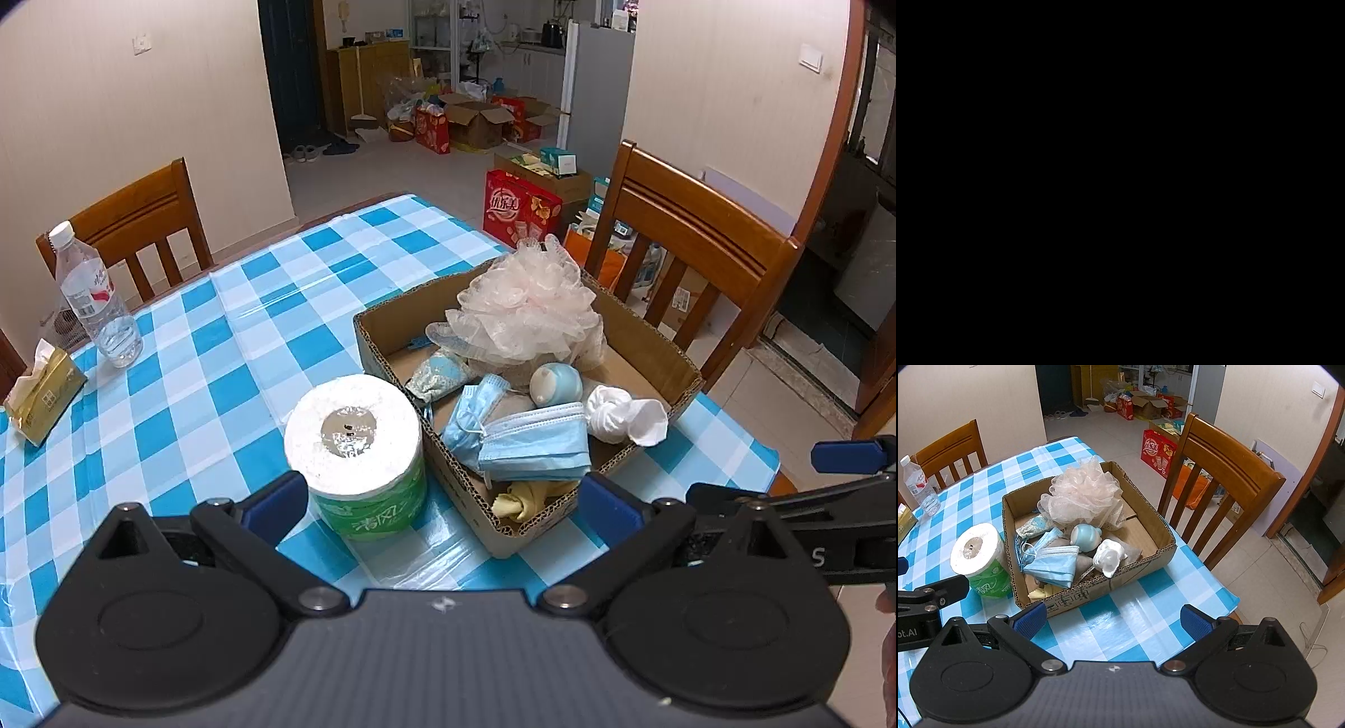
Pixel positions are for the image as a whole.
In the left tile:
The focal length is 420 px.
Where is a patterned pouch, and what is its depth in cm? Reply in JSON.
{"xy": [439, 376], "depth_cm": 38.4}
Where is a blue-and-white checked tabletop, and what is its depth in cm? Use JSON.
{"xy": [222, 347], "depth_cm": 47.2}
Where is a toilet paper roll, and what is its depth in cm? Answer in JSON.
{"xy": [354, 443], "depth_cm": 27.4}
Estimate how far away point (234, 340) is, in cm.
47.9
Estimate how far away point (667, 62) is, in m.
1.10
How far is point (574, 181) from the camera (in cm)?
163.9
